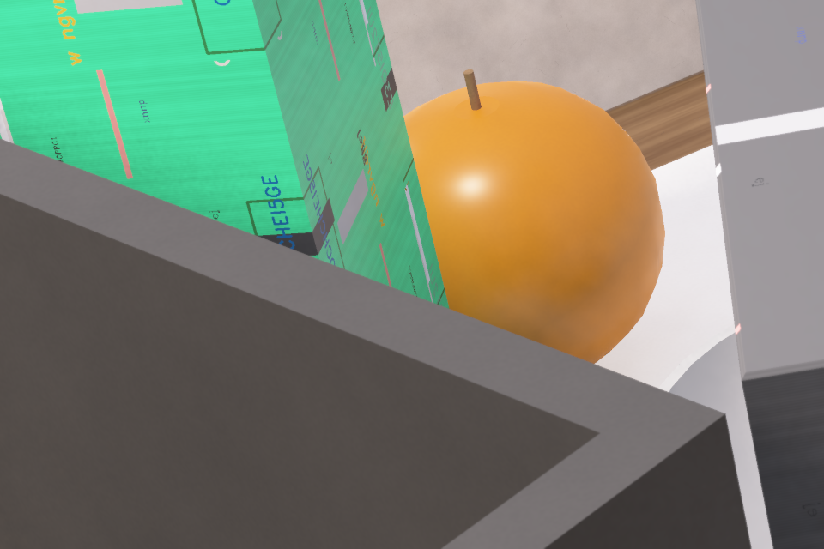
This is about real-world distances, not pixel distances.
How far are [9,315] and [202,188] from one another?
181mm

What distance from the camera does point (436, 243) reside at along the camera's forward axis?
82.3cm

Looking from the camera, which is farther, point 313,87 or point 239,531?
point 313,87

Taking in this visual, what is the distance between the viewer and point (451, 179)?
0.82 meters

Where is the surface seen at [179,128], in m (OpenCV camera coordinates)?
(-0.049, -0.031, 0.721)

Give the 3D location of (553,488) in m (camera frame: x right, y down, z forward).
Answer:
(0.018, 0.027, 0.429)

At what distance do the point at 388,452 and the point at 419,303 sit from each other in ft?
0.07

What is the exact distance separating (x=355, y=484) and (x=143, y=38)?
0.24m

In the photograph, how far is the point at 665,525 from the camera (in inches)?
17.06

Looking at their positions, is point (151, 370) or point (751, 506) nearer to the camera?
point (151, 370)

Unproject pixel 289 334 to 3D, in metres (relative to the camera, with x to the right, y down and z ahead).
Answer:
(-0.018, 0.009, 0.485)

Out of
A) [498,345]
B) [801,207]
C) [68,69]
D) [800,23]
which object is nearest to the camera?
[498,345]

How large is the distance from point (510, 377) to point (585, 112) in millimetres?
393

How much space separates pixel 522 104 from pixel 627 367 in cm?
7.5

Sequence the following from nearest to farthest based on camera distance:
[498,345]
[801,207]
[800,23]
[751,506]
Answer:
1. [498,345]
2. [801,207]
3. [800,23]
4. [751,506]

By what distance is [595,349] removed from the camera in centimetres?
84.2

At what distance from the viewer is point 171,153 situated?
2.378 feet

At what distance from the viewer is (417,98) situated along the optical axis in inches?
92.22

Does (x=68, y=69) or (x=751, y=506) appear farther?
(x=751, y=506)

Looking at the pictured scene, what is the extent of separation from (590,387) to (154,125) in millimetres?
289

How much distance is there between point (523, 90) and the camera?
0.85m

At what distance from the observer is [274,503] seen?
51.4 cm

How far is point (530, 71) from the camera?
7.785 ft
